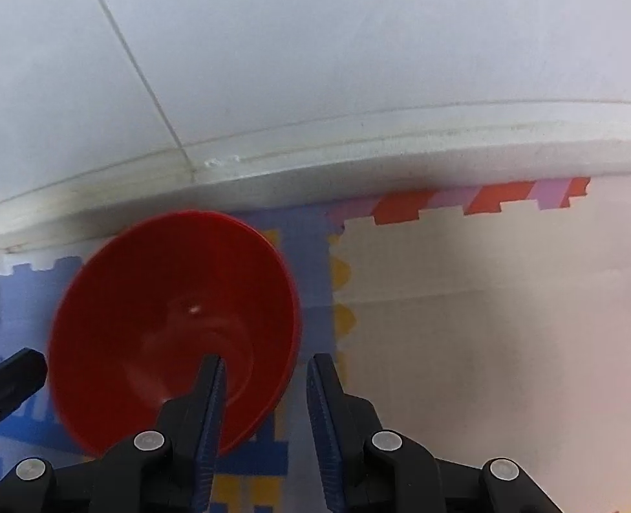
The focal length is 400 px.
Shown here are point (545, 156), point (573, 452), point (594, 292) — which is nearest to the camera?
point (573, 452)

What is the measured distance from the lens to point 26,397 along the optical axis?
0.115 meters

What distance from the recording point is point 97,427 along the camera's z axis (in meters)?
0.139

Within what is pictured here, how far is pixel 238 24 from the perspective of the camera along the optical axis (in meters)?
0.150

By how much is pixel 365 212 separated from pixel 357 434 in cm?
15.8

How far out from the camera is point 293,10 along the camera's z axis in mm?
146

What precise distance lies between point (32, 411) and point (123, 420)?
10.7 centimetres

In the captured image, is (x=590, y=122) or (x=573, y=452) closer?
(x=573, y=452)

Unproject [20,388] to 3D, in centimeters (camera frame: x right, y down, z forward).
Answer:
(-10.7, 4.9, 11.1)

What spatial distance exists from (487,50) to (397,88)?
51 mm

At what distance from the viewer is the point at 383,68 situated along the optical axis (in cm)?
17.5

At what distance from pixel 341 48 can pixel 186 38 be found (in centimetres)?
7.0

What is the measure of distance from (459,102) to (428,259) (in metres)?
0.086

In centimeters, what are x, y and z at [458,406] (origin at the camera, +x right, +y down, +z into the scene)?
(6.9, 7.0, 17.1)

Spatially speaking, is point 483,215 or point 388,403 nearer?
point 388,403

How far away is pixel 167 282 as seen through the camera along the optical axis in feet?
0.618

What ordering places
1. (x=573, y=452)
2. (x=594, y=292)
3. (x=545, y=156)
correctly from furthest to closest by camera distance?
(x=545, y=156) > (x=594, y=292) > (x=573, y=452)

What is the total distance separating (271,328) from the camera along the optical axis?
0.172 m

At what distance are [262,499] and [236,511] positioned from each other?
0.014m

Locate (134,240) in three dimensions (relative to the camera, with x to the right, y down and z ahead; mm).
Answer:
(-86, -8, 177)

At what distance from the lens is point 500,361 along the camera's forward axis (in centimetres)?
17.8

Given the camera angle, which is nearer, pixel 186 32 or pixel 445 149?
pixel 186 32

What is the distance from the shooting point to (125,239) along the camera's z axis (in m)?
0.175
